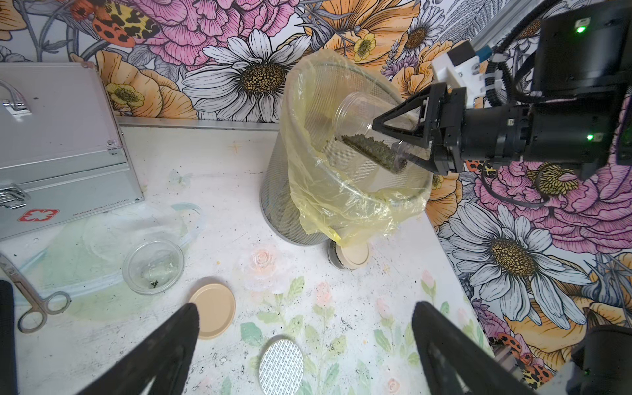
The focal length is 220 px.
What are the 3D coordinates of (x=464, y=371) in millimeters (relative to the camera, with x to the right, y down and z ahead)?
(47, 51, 67)

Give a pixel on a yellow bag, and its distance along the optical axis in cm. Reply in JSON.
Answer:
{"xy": [342, 204], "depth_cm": 26.9}

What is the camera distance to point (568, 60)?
0.198 meters

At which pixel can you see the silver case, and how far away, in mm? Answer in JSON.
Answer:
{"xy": [57, 136], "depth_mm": 276}

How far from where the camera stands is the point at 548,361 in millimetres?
564

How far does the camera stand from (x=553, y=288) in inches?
21.54

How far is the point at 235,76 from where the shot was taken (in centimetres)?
49.7

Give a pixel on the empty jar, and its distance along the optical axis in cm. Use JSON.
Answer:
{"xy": [153, 266], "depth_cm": 38.1}

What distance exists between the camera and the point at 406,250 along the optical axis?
631 millimetres

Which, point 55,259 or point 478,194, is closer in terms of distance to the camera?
point 55,259

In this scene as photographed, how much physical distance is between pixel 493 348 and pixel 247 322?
725 millimetres

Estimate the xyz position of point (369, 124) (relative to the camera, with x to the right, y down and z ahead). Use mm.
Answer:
(96, -100, 355)

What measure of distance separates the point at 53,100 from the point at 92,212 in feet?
0.550

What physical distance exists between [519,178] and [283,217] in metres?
0.631

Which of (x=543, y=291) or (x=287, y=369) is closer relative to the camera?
(x=287, y=369)

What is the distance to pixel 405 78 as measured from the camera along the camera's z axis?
68.1 centimetres

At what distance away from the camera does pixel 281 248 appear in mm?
488

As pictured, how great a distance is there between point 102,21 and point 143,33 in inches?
2.04

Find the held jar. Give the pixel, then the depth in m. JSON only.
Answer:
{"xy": [362, 127], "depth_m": 0.359}

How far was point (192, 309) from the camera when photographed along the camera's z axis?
0.302ft

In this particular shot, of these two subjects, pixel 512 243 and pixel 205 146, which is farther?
pixel 512 243

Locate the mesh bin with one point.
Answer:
[273, 191]
